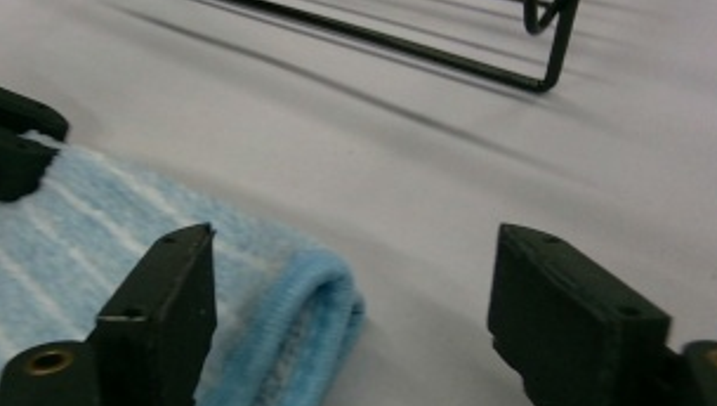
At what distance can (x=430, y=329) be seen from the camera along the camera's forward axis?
0.433 ft

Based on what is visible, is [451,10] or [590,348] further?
[451,10]

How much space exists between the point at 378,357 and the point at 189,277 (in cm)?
6.7

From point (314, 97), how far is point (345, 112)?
14 millimetres

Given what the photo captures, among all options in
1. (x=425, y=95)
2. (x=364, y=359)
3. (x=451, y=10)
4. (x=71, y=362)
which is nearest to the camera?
(x=71, y=362)

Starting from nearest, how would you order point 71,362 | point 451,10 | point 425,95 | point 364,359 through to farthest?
point 71,362 < point 364,359 < point 425,95 < point 451,10

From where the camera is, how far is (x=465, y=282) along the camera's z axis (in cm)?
13.8

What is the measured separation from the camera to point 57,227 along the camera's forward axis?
0.463 feet

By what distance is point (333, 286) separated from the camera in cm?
11.2

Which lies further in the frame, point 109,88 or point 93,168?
point 109,88

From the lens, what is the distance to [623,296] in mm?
74

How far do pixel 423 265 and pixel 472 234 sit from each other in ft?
0.06

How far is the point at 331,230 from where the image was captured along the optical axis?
15.3cm

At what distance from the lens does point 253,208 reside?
0.16 m

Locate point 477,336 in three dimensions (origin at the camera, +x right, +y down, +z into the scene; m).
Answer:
(0.029, 0.033, 0.130)

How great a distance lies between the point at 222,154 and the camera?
177 millimetres

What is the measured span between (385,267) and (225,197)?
6.0 cm

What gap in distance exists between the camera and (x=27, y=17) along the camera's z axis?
0.833ft

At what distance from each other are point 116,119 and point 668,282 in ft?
0.63

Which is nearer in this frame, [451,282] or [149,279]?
[149,279]

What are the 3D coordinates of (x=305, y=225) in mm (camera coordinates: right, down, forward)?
(-16, 7, 156)

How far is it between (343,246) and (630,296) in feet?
0.28

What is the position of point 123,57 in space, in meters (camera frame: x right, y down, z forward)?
(-0.104, -0.064, 0.220)
